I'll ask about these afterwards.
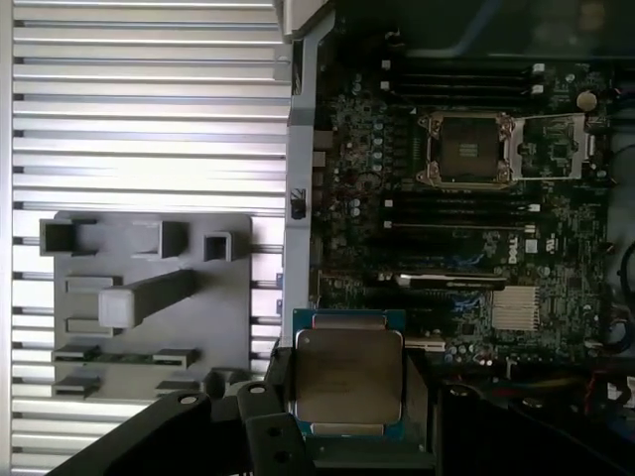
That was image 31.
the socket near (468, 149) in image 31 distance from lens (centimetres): 39.2
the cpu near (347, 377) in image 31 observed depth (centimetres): 15.7
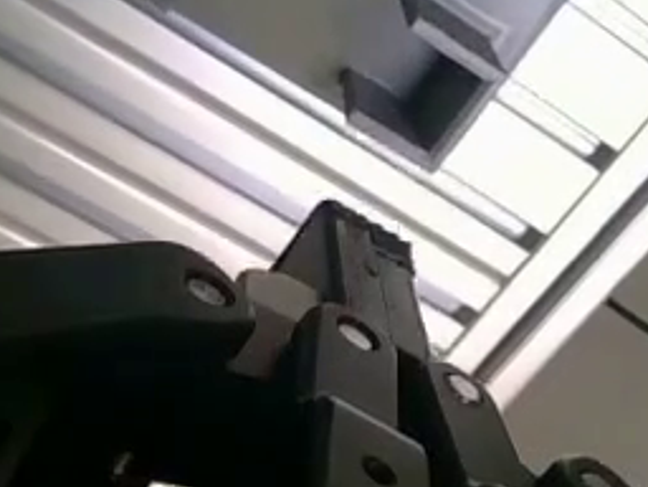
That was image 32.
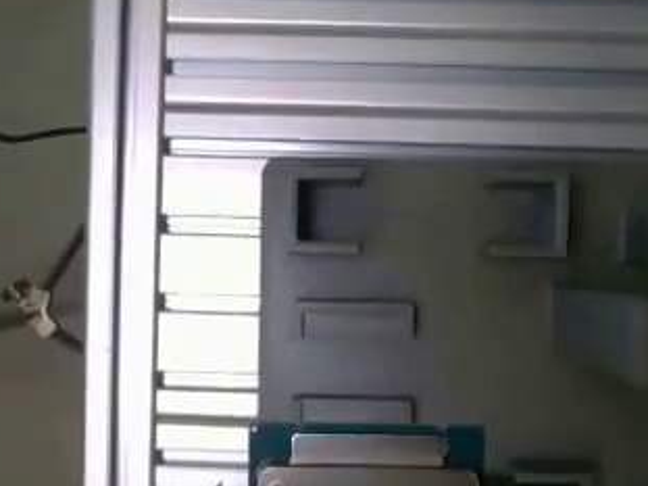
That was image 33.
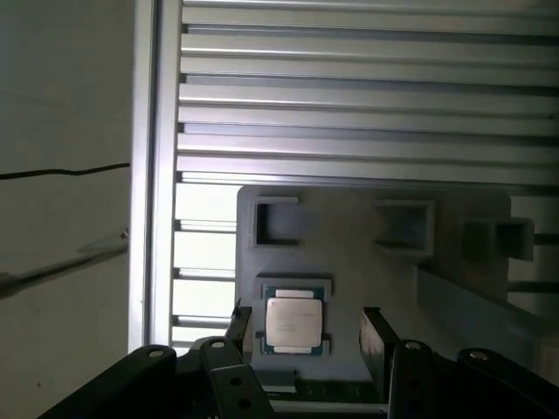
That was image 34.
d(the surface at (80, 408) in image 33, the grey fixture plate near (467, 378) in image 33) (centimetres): 96.5
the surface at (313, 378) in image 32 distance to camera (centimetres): 10.4
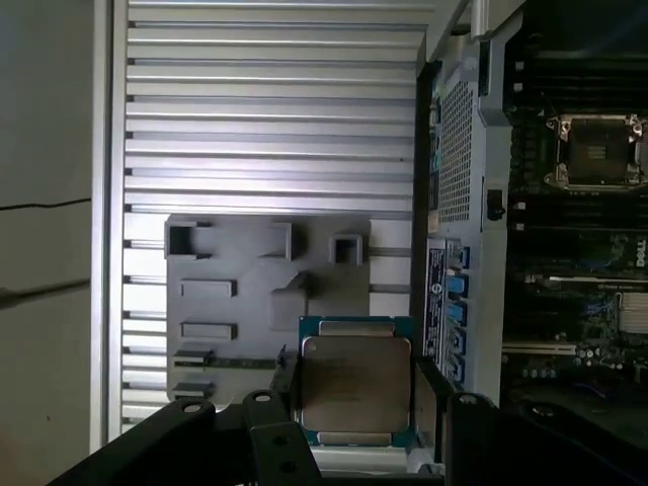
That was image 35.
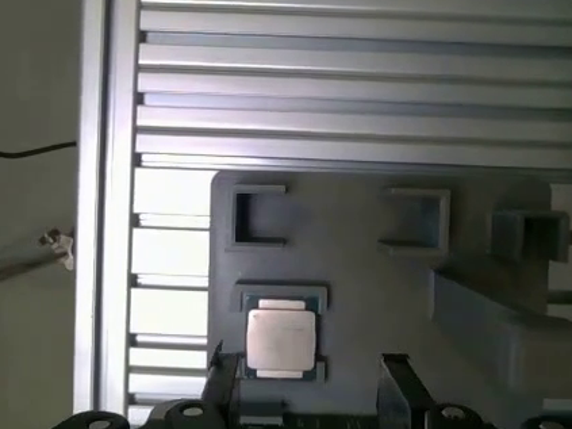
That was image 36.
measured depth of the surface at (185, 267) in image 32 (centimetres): 10.9
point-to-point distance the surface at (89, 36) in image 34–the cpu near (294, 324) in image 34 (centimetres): 123.5
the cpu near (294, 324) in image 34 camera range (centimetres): 26.1
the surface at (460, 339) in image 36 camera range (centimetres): 29.4
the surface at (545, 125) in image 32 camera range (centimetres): 35.5
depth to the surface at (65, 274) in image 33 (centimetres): 123.0
